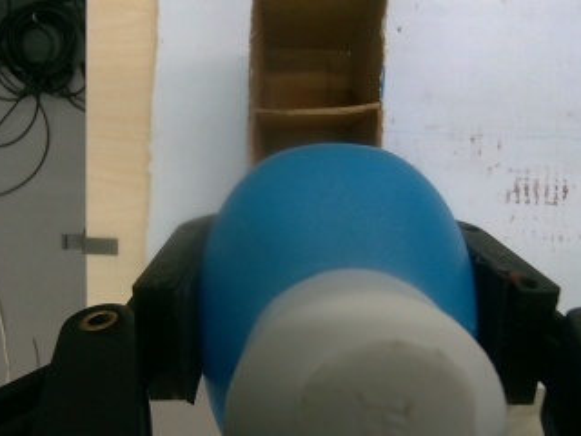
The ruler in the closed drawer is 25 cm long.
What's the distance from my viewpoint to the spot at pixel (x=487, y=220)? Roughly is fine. 46cm
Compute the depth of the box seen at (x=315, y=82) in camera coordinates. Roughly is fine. 45cm
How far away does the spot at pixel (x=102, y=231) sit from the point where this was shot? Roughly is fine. 50cm
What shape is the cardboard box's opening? Rectangular
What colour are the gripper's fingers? Black
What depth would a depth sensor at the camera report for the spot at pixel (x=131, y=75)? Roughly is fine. 48cm
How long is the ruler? 25 cm
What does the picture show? A black gripper holds a rounded blue object with a white top, with an open, divided cardboard box on a white surface behind it.
